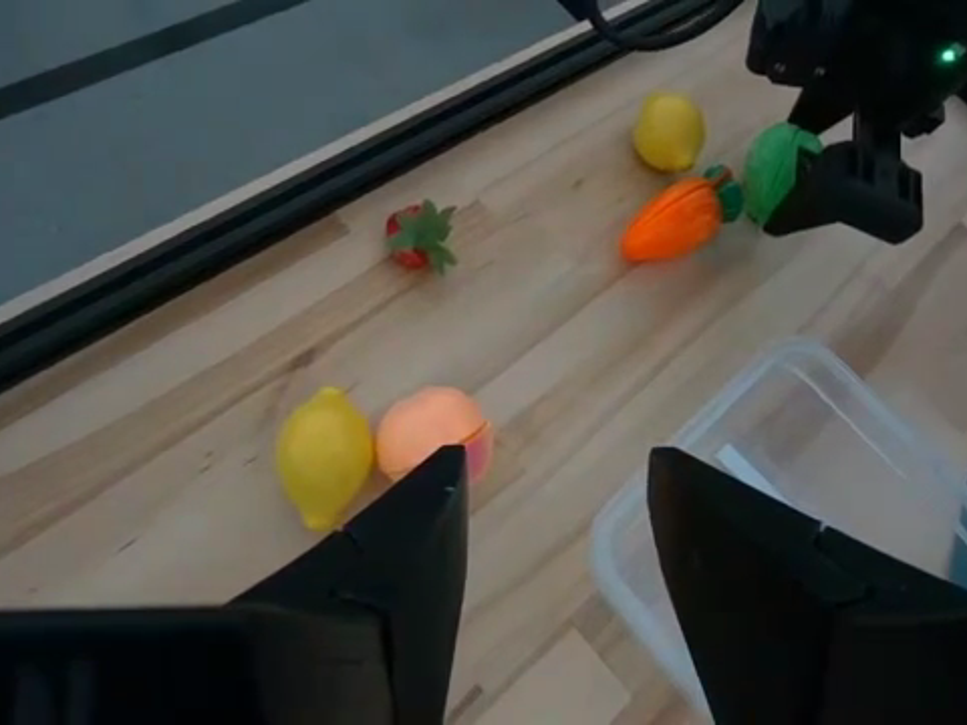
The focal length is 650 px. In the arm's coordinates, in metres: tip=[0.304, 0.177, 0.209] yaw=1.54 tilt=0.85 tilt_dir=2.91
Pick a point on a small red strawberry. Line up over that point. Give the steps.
Small red strawberry: at (420, 224)
Spot straight below the gripper: (421, 623)
Gap right in the image ≈ -0.017 m
Gap up in the image ≈ 0.195 m
Image right, in the arm's axes = (cos(yaw), sin(yaw)) = (cos(1.54), sin(1.54)) = (0.031, 1.000)
Image up, in the arm's axes = (-sin(yaw), cos(yaw)) = (-1.000, 0.031)
Move = gap right × image right + gap up × image up = -0.017 × (0.031, 1.000) + 0.195 × (-1.000, 0.031) = (-0.196, -0.011) m
Target = tip + move = (0.304, 0.177) + (-0.196, -0.011) = (0.108, 0.166) m
Length of the move = √((-0.196)² + (-0.011)²) = 0.196 m
Lined up already (within 0.02 m)? 0.196 ≥ 0.02, so no
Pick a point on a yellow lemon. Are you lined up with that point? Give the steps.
Yellow lemon: at (665, 133)
Spot straight below the gripper: (421, 623)
Gap right in the image ≈ 0.131 m
Gap up in the image ≈ 0.287 m
Image right, in the arm's axes = (cos(yaw), sin(yaw)) = (cos(1.54), sin(1.54)) = (0.031, 1.000)
Image up, in the arm's axes = (-sin(yaw), cos(yaw)) = (-1.000, 0.031)
Move = gap right × image right + gap up × image up = 0.131 × (0.031, 1.000) + 0.287 × (-1.000, 0.031) = (-0.283, 0.140) m
Target = tip + move = (0.304, 0.177) + (-0.283, 0.140) = (0.021, 0.317) m
Length of the move = √((-0.283)² + 0.140²) = 0.316 m
Lined up (within 0.02 m)? 0.316 ≥ 0.02, so no
